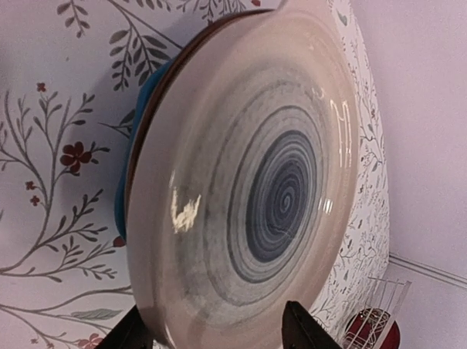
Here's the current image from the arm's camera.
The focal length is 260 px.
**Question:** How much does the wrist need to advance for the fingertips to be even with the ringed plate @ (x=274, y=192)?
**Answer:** I'd say 2.1 in.

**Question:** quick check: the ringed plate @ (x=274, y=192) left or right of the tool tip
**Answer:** For the ringed plate @ (x=274, y=192), it's right.

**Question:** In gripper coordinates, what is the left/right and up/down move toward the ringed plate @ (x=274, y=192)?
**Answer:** It's 1.1 in right and 1.0 in up.

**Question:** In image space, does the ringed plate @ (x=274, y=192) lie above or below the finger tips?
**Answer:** The ringed plate @ (x=274, y=192) appears above the finger tips in the picture.

